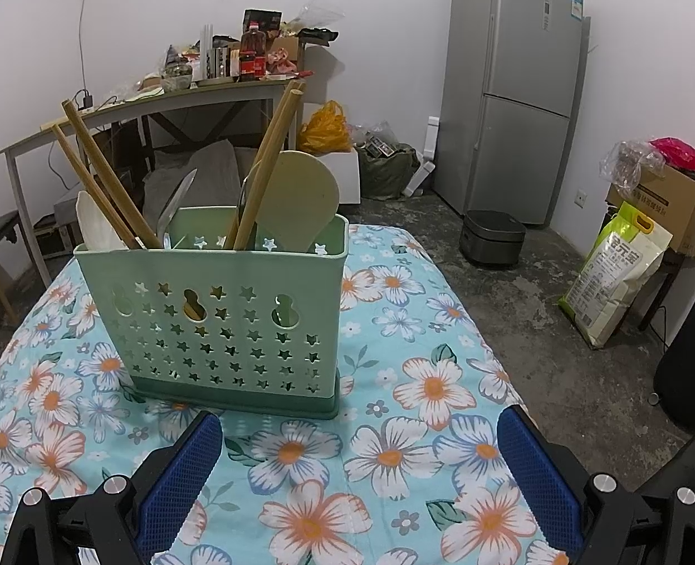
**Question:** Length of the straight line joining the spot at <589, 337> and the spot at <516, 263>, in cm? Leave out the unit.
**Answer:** 54.2

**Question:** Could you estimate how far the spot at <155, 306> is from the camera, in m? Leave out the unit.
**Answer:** 0.197

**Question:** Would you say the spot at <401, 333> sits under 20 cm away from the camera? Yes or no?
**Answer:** No.

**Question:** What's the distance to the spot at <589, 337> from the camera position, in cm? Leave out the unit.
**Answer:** 102.7

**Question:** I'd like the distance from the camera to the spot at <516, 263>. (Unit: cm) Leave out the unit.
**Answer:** 147.7

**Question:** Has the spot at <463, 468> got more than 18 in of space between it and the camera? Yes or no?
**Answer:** No.

